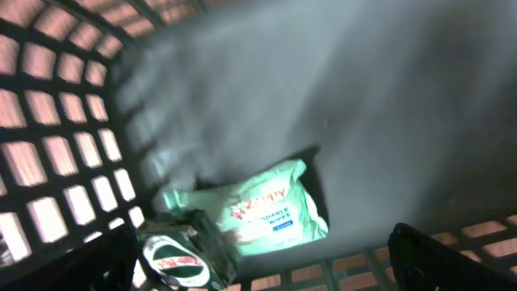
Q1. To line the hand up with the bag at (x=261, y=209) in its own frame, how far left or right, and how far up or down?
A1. right: 0.2 cm and down: 6.2 cm

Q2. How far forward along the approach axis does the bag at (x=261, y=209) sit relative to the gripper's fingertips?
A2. 9.0 cm

